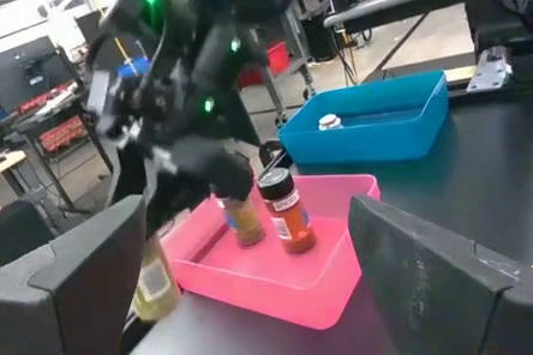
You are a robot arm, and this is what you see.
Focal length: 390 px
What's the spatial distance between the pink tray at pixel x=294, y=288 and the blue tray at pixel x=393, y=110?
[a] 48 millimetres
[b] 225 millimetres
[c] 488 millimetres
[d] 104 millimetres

[c] 488 millimetres

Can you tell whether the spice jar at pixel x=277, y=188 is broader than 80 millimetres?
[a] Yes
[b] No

[b] No

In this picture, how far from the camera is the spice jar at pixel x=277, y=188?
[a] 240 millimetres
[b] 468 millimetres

[b] 468 millimetres

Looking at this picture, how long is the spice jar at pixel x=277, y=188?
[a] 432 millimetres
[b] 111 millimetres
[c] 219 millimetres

[b] 111 millimetres

